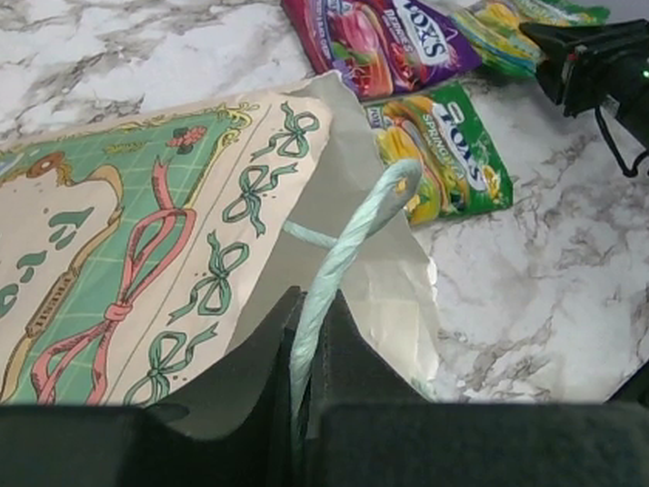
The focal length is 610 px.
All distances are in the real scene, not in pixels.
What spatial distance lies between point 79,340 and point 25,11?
42.8cm

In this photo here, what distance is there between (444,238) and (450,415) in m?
0.51

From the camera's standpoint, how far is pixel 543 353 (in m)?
0.51

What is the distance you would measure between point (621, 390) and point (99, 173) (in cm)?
46.8

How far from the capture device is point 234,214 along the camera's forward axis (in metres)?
0.20

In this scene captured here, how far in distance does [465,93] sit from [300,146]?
0.46 meters

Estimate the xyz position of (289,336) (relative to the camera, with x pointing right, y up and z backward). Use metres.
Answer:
(-0.006, -0.016, -0.108)

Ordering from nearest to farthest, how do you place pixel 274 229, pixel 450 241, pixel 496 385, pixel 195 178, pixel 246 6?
pixel 274 229, pixel 195 178, pixel 496 385, pixel 450 241, pixel 246 6

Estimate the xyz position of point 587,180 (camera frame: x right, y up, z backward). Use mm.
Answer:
(277, 67, -627)

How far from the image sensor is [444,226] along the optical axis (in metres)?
0.54

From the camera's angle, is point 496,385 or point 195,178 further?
point 496,385

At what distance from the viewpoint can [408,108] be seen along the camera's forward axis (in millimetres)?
554

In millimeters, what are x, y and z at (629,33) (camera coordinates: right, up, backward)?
(295, 203, -568)

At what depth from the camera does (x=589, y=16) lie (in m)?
0.73

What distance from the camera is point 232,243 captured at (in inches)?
7.38

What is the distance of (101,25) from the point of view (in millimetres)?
523

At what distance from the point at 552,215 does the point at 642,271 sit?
0.350 feet

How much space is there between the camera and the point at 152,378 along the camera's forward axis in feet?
0.55

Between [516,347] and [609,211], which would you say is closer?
[516,347]

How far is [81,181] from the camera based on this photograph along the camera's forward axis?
250mm

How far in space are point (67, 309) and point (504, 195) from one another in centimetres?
45.4

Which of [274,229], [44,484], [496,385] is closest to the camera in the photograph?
[44,484]

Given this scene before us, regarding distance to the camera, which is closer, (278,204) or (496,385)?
(278,204)
